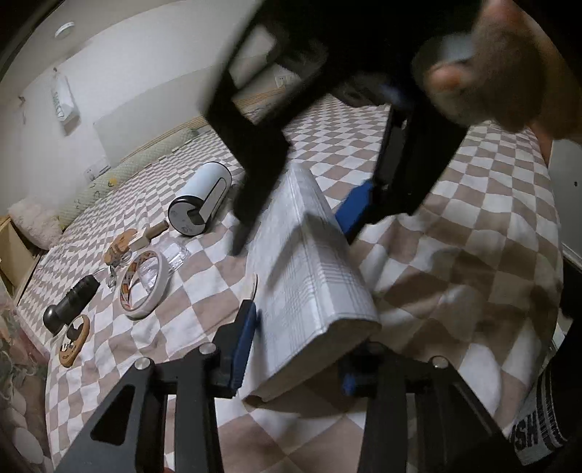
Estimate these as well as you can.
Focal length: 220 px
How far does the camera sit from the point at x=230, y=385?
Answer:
6.6 cm.
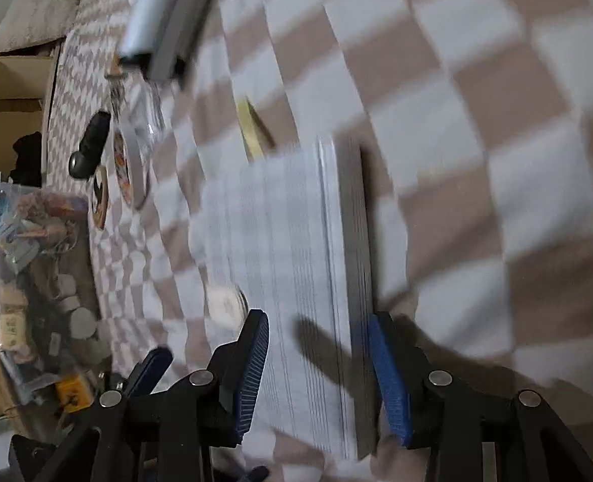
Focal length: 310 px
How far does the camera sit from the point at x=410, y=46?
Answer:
10.3 cm.
